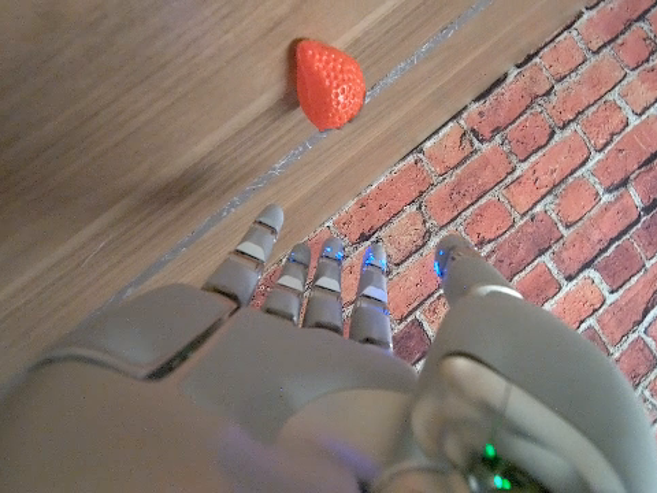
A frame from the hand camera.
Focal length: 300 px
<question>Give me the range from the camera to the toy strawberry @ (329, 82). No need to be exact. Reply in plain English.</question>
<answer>The depth of the toy strawberry @ (329, 82) is 0.18 m.</answer>
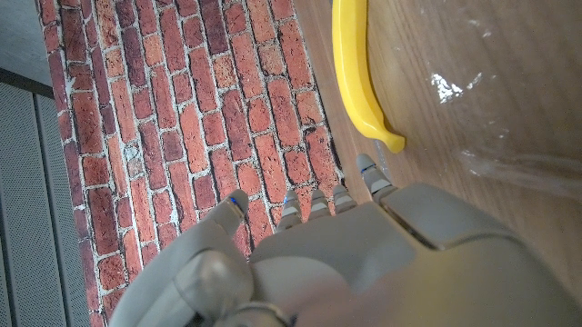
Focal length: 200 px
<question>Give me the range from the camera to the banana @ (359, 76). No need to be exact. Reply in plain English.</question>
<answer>The depth of the banana @ (359, 76) is 0.23 m.</answer>
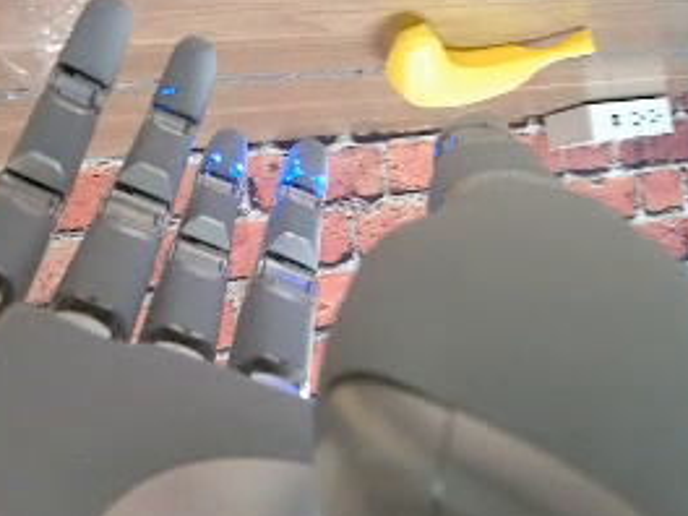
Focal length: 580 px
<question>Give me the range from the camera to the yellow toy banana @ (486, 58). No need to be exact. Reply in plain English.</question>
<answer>The depth of the yellow toy banana @ (486, 58) is 0.40 m.</answer>
